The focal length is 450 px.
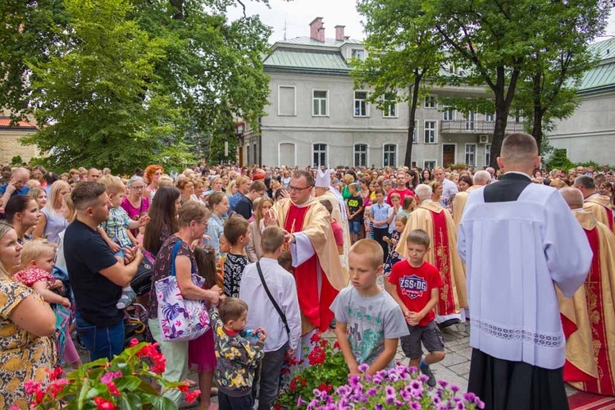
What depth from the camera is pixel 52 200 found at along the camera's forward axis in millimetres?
5586

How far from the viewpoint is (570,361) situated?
14.6 ft

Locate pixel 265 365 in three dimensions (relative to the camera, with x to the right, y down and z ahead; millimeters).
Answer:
(-341, 1293, 3607)

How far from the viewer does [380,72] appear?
80.4 ft

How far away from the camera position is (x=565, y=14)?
18.1 metres

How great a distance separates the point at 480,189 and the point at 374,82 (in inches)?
899

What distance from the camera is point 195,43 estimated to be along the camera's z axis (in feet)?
62.1

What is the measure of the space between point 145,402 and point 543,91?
2698 cm

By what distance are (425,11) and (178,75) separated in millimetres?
11049

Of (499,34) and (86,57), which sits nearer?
(86,57)

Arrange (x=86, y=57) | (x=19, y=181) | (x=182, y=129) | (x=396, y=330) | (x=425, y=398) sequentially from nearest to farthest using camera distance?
(x=425, y=398), (x=396, y=330), (x=19, y=181), (x=86, y=57), (x=182, y=129)

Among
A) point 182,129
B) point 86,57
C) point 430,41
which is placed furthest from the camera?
point 430,41

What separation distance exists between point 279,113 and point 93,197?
101ft

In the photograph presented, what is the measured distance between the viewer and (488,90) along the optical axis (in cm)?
2583

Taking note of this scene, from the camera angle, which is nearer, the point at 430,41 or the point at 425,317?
the point at 425,317

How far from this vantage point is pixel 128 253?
3.62m

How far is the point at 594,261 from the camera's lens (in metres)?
4.41

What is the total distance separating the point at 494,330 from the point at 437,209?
3.15 meters

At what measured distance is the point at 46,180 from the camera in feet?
29.3

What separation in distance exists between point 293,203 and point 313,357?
1.87 m

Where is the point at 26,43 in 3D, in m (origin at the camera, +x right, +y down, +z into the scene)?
(-9.84, -5.67, 15.67)

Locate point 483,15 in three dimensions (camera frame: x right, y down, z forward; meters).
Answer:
(7.75, -8.33, 19.72)
